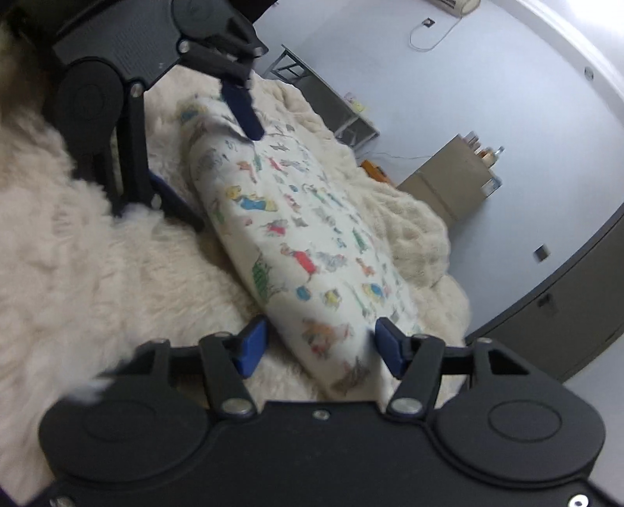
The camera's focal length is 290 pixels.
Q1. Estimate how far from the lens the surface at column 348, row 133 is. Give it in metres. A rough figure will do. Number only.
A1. 1.9

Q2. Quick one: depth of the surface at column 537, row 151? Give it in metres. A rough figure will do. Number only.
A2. 1.5

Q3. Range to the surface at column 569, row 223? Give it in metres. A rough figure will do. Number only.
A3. 1.4

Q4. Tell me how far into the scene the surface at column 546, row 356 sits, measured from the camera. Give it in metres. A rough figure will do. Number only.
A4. 1.5

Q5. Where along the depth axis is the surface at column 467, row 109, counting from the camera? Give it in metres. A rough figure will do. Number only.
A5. 1.7

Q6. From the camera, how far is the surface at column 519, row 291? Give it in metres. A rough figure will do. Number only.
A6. 1.6

